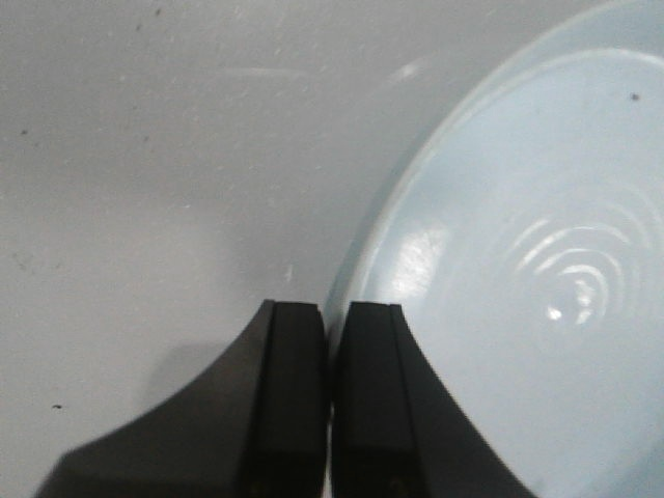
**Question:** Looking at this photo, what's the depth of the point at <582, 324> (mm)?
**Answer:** about 165 mm

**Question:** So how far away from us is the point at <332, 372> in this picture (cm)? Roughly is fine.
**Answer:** about 10 cm

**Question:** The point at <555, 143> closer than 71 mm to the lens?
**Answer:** nope

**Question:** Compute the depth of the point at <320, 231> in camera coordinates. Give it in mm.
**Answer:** about 177 mm

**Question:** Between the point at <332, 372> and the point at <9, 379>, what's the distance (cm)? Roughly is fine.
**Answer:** about 14 cm

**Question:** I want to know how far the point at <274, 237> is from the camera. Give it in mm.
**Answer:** about 175 mm

